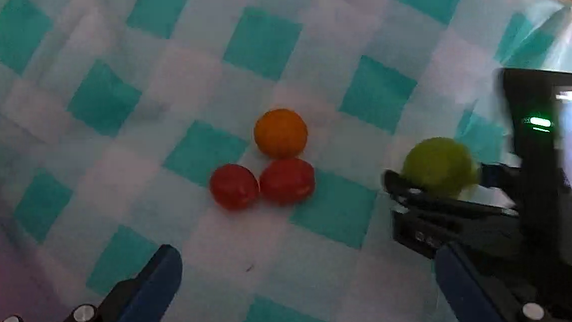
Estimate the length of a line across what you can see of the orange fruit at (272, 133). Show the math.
Physical size ≈ 4.0 cm
Endpoints: (253, 133), (308, 133)
Size in pixels = 308 − 253 = 55 px
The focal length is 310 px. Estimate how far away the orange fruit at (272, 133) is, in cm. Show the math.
Depth = focal length × physical size ÷ size in pixels = 310 × 4.0 ÷ 55 = 22.5 cm
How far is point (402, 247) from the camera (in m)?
0.208
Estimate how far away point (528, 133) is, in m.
0.122
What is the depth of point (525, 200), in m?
0.126
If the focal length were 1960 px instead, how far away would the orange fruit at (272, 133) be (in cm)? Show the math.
Depth = focal length × physical size ÷ size in pixels = 1960 × 4.0 ÷ 55 = 142.5 cm
